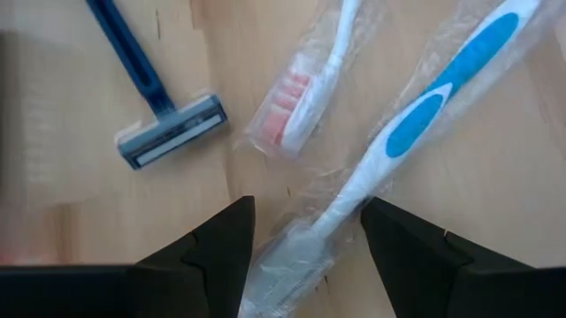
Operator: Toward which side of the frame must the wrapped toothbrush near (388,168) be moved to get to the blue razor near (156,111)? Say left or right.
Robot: left
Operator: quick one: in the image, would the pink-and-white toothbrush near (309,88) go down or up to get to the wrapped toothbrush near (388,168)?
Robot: down
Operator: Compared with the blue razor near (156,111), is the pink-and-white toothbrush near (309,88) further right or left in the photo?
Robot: right
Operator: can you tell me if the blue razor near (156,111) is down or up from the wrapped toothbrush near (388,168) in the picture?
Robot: up
